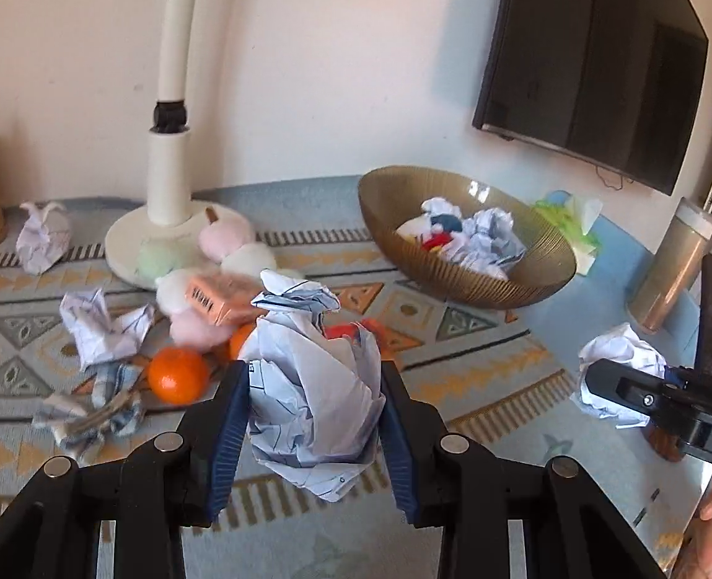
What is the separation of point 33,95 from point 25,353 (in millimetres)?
289

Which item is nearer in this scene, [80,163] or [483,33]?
[80,163]

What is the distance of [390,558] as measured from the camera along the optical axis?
17.8cm

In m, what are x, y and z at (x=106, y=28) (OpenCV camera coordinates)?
(-0.252, -0.275, 0.263)

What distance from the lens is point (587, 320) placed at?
1.425 ft

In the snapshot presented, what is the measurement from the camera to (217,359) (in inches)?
10.32

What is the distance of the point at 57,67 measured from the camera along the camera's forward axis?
261 mm

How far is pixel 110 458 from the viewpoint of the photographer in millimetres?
178

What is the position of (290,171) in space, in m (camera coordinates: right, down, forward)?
(-0.083, -0.153, 0.474)

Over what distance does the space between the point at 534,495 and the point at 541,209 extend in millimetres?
625

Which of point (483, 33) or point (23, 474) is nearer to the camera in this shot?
point (23, 474)

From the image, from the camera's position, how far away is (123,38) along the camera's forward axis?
28.0 cm

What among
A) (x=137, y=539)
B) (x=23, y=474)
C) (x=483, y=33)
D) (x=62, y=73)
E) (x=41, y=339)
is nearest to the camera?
(x=137, y=539)

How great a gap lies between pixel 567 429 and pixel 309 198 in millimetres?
408

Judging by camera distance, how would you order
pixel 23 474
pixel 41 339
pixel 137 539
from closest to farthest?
1. pixel 137 539
2. pixel 23 474
3. pixel 41 339

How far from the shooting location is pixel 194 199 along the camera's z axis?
1.407ft

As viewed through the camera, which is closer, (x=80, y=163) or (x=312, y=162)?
(x=80, y=163)

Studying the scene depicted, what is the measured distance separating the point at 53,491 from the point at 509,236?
450mm

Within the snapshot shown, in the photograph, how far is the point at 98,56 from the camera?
278 mm

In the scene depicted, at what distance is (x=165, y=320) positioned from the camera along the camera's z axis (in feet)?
0.92

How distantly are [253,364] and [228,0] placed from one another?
401mm

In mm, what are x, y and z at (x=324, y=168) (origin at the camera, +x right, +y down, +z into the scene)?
(-40, -162, 492)

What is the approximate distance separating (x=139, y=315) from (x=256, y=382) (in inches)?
7.72
